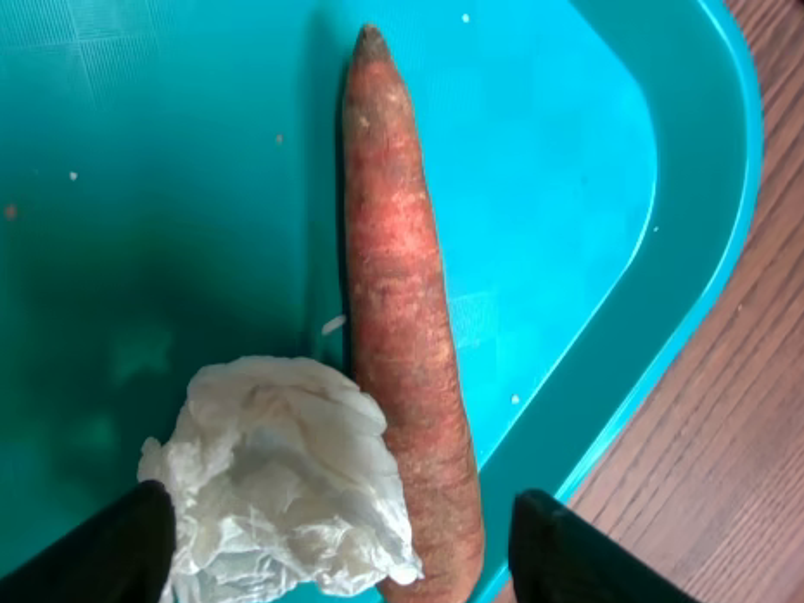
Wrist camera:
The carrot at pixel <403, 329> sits four centimetres from the gripper's fingertips.
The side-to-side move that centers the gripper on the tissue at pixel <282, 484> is one centimetre left.
